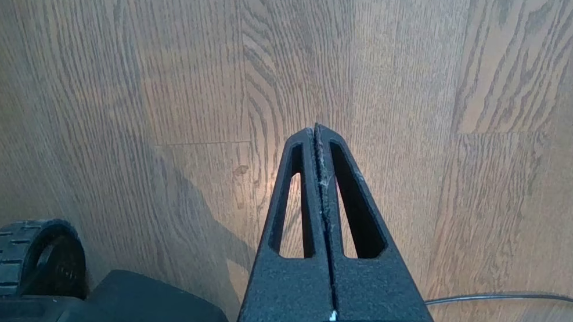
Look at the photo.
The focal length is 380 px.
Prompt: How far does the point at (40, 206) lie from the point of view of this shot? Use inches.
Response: 20.2 inches.

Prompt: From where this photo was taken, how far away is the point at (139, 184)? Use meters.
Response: 0.498 meters.

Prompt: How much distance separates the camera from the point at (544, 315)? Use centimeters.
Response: 59.4 centimeters.

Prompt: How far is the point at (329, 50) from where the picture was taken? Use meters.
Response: 0.424 meters.

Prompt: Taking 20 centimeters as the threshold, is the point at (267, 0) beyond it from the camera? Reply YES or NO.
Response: YES.

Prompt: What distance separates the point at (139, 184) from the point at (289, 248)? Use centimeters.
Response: 22.7 centimeters.

